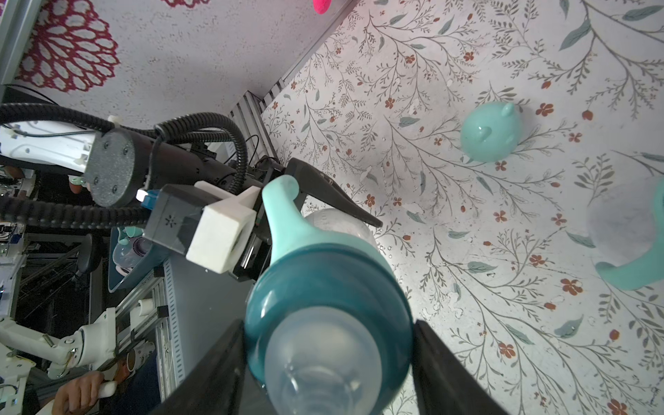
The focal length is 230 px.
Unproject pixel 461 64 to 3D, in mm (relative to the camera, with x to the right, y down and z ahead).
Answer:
(203, -198, 354)

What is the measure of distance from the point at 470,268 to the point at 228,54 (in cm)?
63.6

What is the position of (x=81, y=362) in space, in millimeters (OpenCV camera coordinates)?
(-746, 448, 697)

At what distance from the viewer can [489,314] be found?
0.286m

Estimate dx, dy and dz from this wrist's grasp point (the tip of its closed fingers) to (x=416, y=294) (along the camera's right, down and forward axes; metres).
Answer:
(0.124, 0.071, 0.237)

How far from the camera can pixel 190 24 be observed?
18.70 inches

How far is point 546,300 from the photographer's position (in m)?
0.262

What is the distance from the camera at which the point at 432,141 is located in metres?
0.357

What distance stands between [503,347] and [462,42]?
40.1 cm

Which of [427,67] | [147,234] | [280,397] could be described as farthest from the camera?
[427,67]

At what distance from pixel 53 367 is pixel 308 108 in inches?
38.79

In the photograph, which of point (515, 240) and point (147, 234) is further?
point (515, 240)

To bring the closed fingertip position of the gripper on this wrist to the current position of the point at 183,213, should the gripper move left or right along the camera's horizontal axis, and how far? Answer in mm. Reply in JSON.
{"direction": "left", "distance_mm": 82}

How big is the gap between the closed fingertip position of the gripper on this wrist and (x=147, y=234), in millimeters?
116

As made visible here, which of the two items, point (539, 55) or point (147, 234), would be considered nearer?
point (147, 234)

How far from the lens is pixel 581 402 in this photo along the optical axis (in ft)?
0.774

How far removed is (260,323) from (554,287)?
0.332 meters

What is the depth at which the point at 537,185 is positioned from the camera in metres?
0.283

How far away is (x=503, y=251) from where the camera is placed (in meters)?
0.289

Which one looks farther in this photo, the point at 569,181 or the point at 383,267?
the point at 569,181

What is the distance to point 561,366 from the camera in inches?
9.73

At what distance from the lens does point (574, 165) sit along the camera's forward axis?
0.269 meters

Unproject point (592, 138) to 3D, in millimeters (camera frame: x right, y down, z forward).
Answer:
(302, -69, 265)

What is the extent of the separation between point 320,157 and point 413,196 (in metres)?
0.196

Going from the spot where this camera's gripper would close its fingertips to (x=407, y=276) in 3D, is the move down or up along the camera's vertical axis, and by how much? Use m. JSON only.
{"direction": "down", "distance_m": 0.050}

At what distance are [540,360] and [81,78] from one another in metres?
0.857

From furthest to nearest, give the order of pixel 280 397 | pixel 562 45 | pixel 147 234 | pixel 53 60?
pixel 53 60 > pixel 562 45 > pixel 147 234 > pixel 280 397
